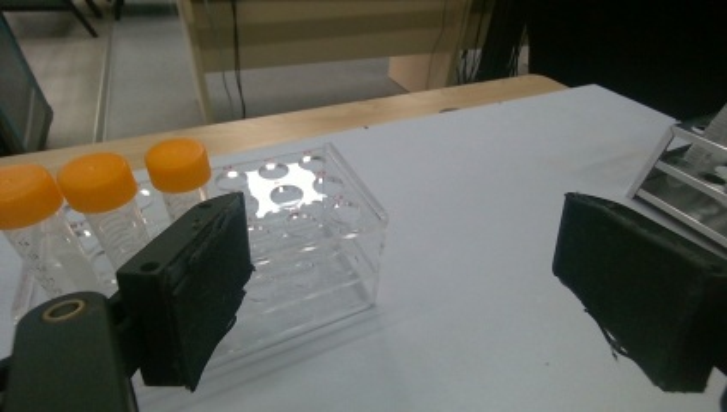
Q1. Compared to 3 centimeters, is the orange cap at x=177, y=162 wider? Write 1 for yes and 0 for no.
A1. 0

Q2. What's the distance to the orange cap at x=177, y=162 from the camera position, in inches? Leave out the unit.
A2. 5.1

